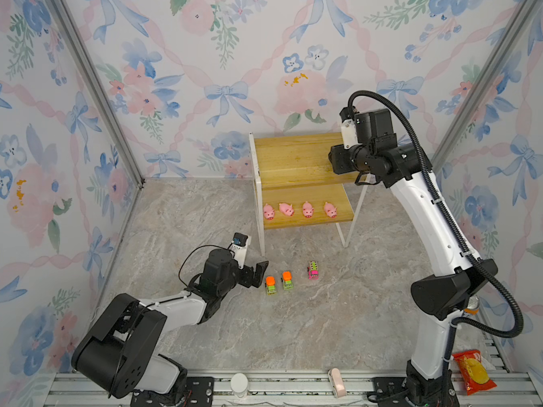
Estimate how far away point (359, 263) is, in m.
0.994
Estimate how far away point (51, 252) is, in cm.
76.4
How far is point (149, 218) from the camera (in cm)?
111.0
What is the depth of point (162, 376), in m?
0.607
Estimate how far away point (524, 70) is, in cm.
79.3
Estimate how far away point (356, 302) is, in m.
0.912
